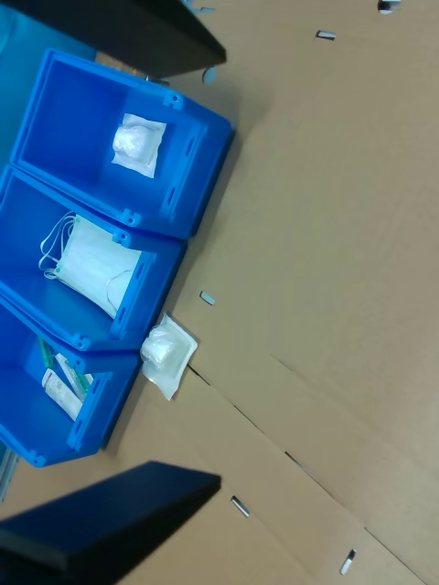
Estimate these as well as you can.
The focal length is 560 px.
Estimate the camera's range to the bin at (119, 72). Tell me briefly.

Its depth is about 24.9 inches.

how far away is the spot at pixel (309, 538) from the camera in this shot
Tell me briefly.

21.3 inches or so.

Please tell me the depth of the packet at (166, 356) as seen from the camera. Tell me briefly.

I'd estimate 26.4 inches.

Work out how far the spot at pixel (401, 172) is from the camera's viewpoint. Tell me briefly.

20.8 inches.

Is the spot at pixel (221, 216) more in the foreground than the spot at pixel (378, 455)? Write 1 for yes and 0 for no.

0

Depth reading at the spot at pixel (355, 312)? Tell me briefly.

I'd estimate 21.3 inches.

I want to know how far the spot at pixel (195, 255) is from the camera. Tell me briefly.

27.5 inches.

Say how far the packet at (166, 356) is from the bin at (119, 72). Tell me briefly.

That's roughly 12.8 inches.

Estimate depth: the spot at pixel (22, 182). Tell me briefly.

The depth is 29.4 inches.

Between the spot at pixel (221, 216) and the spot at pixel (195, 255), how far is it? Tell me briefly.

Close to 2.4 inches.

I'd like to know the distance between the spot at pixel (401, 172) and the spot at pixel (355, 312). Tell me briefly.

About 5.4 inches.

